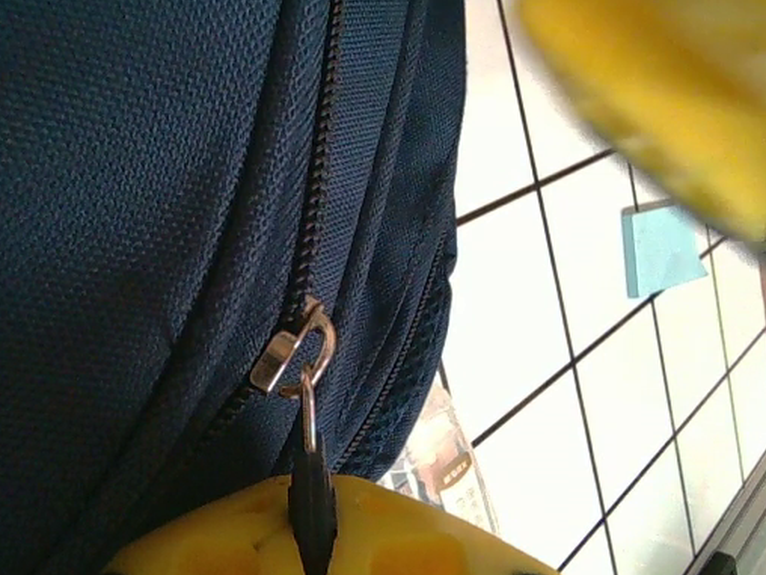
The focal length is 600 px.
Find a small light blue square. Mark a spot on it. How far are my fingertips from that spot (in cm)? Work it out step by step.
Where the fingertips would meet: pixel (309, 510), depth ≈ 9.4 cm
Small light blue square: pixel (662, 246), depth ≈ 37.9 cm
Ahead = object depth - fingertip depth = 37.9 - 9.4 = 28.5 cm
Right of the fingertips ≈ 23.1 cm
Down from the fingertips ≈ -6.4 cm
Total distance = sqrt(ahead^2 + right^2 + down^2) = sqrt(28.5^2 + 23.1^2 + (-6.4)^2) = 37.2 cm
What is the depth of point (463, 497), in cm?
24.6
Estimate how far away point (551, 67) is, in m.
0.099
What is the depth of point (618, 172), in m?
0.354
